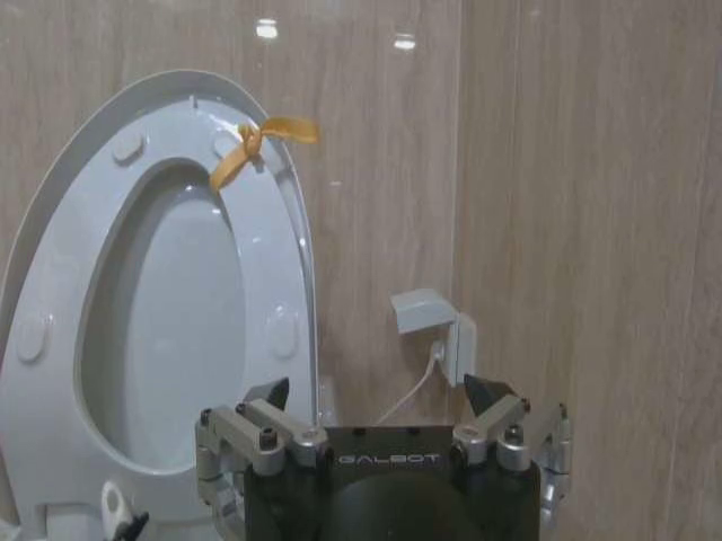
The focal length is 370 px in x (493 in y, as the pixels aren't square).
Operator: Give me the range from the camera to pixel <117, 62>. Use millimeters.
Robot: 730
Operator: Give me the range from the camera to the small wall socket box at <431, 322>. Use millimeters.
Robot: 653
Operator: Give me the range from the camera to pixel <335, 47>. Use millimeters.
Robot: 760
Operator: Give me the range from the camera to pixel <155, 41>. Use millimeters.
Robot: 735
